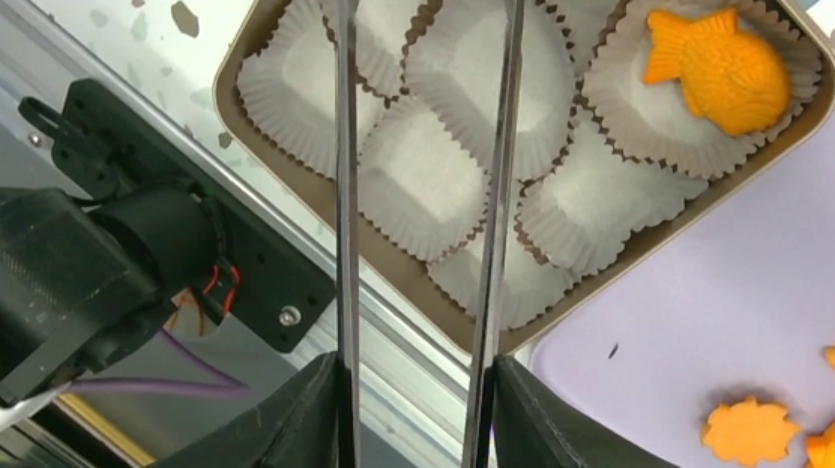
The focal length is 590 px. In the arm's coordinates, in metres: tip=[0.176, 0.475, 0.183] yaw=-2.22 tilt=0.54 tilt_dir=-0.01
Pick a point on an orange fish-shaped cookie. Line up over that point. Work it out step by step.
Orange fish-shaped cookie: at (718, 65)
Going straight down, the gripper lands at: (524, 205)
Error right in the picture ≈ 0.071 m
Error up in the picture ≈ 0.064 m
Picture right, in the arm's axes = (cos(yaw), sin(yaw)) = (cos(-2.22), sin(-2.22)) = (-0.605, -0.797)
Picture up, in the arm's axes = (-sin(yaw), cos(yaw)) = (0.797, -0.605)
Move = error right * picture right + error up * picture up = 0.071 * (-0.605, -0.797) + 0.064 * (0.797, -0.605) = (0.008, -0.095) m
New position = tip + move = (0.176, 0.475) + (0.008, -0.095) = (0.184, 0.380) m
Distance to move = sqrt(0.008^2 + (-0.095)^2) = 0.095 m
Lined up before moving (within 0.02 m)? 0.095 >= 0.02, so no
